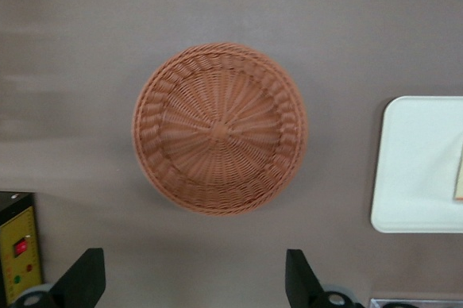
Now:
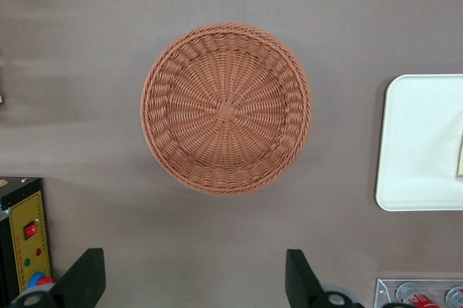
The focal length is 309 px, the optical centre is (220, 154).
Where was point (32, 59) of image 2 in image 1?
[24, 75]
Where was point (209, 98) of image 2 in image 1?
[202, 117]
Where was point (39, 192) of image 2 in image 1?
[30, 208]
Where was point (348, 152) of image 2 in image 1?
[344, 173]
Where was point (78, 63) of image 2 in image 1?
[70, 78]
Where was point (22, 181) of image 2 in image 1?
[13, 197]
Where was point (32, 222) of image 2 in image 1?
[23, 239]
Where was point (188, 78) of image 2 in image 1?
[181, 97]
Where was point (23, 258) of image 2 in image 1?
[13, 276]
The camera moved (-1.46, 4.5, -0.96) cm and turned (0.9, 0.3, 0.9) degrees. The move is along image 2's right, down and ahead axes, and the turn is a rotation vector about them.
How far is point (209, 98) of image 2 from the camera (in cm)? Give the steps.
Same point in image 1: (202, 117)
Lens distortion: small
With the camera's turn undone = (202, 117) rotated by (-0.9, -0.3, -0.9) degrees = (200, 122)
Shift in y = 122 - 98 = 24 px
Pixels from centre = 122 - 154 = -32 px
Depth = (focal length * move down - pixels from centre * move ahead) / shift = (309 * 4.5 - (-32) * (-0.96)) / 24 = (1390.5 - 30.72) / 24 = 1359.78 / 24 = 56.7 cm
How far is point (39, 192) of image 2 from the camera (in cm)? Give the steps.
Same point in image 1: (30, 208)
Lens distortion: small
With the camera's turn undone = (30, 208) rotated by (-0.9, -0.3, -0.9) degrees = (28, 216)
Shift in y = 216 - 192 = 24 px
Pixels from centre = 216 - 154 = 62 px
Depth = (focal length * move down - pixels from centre * move ahead) / shift = (309 * 4.5 - 62 * (-0.96)) / 24 = (1390.5 - (-59.52)) / 24 = 1450.02 / 24 = 60.4 cm
